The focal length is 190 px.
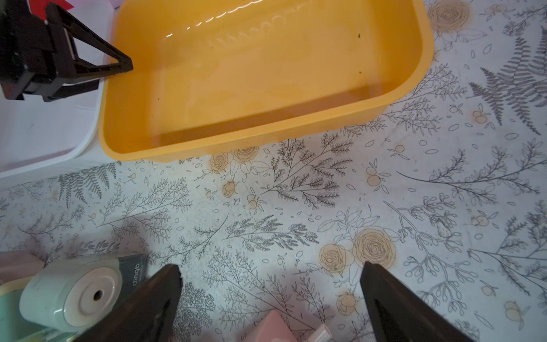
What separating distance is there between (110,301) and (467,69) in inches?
17.65

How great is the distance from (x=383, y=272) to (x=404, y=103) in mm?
198

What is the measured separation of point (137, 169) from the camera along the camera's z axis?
0.980 feet

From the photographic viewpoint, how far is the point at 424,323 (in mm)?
61

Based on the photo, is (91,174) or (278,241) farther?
(91,174)

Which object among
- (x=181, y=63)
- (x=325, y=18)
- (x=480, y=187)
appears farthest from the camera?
(x=181, y=63)

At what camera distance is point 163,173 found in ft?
0.931

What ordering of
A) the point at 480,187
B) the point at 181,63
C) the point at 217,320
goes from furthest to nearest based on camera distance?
the point at 181,63 → the point at 217,320 → the point at 480,187

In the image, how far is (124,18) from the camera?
0.924ft

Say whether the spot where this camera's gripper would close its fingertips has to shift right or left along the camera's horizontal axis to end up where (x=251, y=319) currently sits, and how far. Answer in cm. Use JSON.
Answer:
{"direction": "left", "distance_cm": 2.1}

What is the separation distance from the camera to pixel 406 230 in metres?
0.190

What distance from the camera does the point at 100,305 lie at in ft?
0.642

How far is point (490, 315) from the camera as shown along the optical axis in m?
0.161

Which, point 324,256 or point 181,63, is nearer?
point 324,256

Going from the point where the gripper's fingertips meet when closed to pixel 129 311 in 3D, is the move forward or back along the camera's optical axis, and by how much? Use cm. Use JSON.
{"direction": "back", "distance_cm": 2.9}

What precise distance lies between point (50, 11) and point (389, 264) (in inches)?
16.56

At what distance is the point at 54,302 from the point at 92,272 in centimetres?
2.9

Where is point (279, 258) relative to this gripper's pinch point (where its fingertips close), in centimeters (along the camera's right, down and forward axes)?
(1.0, 4.4, 12.0)

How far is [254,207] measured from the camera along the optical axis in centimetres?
23.6

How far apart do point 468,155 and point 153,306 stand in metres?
0.275

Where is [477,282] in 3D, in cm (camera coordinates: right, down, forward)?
(18.2, 9.4, 16.8)

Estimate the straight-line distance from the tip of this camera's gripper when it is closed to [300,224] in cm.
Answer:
12.7

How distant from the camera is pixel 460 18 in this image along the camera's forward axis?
0.719 ft

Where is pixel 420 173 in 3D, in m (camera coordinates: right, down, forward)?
(0.154, 0.006, 0.197)

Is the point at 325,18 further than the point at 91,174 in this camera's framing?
No

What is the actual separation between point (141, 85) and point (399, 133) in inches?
14.21

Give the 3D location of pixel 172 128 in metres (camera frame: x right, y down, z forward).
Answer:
(-0.151, -0.056, 0.297)
